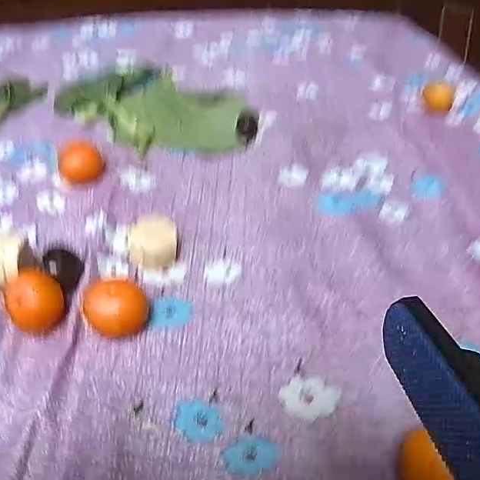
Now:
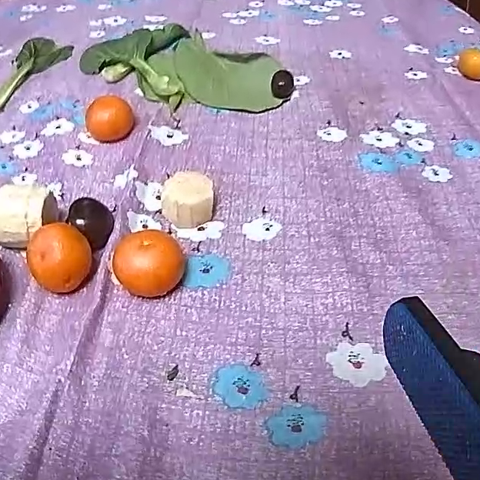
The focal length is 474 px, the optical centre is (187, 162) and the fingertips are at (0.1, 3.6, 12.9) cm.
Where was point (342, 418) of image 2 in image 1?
[293, 449]
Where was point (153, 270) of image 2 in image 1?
[120, 314]
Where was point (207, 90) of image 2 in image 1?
[174, 132]
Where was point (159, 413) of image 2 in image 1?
[126, 444]
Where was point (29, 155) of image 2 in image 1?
[5, 200]
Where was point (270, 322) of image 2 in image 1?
[227, 361]
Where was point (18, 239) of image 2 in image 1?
out of view
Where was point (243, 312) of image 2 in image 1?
[203, 352]
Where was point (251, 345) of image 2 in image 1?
[209, 382]
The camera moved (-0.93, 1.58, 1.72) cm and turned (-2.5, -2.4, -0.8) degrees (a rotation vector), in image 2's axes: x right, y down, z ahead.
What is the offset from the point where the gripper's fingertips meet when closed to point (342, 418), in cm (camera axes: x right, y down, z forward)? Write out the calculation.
Same point in image 1: (293, 449)
Lens distortion: too large to triangulate
Depth ≈ 15.8 cm
Right of the camera ≈ 6.1 cm
Down from the camera ≈ 10.0 cm
From the fingertips = (right, down, depth) - fingertips = (6.1, 10.0, 15.8) - (0.1, 3.6, 12.9) = (6.0, 6.4, 2.9) cm
Would the fingertips close on that exact spot? no
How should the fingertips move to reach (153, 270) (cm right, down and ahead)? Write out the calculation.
Same point in image 1: (120, 314)
Lens distortion: too large to triangulate
Depth ≈ 20.7 cm
Right of the camera = (x - centre x) · depth / focal length = (153 - 187) · 20.7 / 474 = -1.5 cm
Down from the camera = (y - centre y) · depth / focal length = (270 - 162) · 20.7 / 474 = 4.7 cm
From the fingertips = (right, down, depth) - fingertips = (-1.5, 4.7, 20.7) - (0.1, 3.6, 12.9) = (-1.6, 1.1, 7.8) cm
Would the fingertips close on that exact spot? no
